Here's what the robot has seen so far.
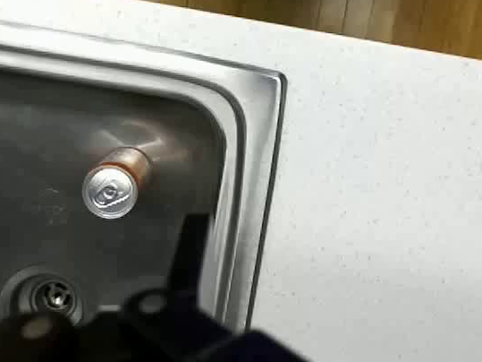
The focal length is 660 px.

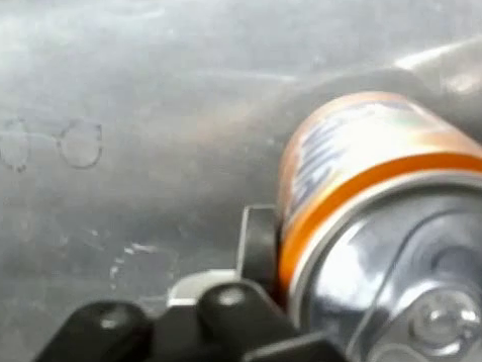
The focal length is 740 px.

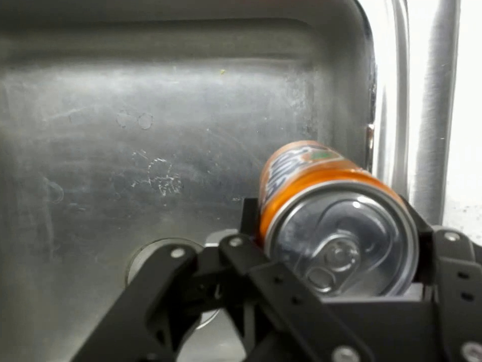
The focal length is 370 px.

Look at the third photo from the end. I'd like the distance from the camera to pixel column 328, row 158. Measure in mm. The depth is 640 mm.
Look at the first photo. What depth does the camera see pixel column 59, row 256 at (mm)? 758 mm, roughly.
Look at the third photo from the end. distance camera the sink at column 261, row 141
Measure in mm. Estimated at 626 mm.
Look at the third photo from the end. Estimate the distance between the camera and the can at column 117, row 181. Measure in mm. I'd estimate 673 mm.
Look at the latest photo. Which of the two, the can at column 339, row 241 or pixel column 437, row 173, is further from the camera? Looks like pixel column 437, row 173.
